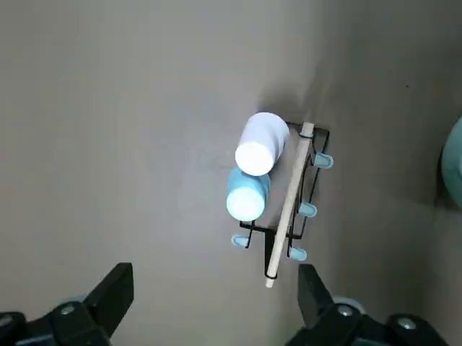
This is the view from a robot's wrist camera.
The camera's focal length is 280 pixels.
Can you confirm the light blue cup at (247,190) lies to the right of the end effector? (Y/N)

Y

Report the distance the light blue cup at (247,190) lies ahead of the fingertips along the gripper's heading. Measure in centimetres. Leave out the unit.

25.2

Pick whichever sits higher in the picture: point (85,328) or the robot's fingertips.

the robot's fingertips

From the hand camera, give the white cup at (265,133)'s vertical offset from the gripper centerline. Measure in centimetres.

up 8.1

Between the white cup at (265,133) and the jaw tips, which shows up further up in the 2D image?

the white cup at (265,133)

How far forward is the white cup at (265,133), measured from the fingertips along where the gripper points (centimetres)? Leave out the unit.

26.6

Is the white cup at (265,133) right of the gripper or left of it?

right

